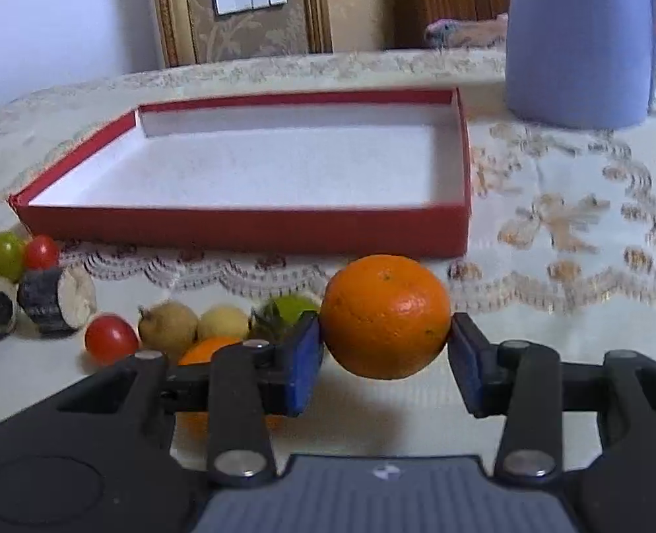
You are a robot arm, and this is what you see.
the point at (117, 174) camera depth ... 409 mm
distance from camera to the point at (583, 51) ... 350 mm
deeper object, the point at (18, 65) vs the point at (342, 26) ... the point at (342, 26)
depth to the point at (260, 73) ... 646 mm
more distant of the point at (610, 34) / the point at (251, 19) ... the point at (251, 19)
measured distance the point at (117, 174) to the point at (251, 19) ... 791 mm
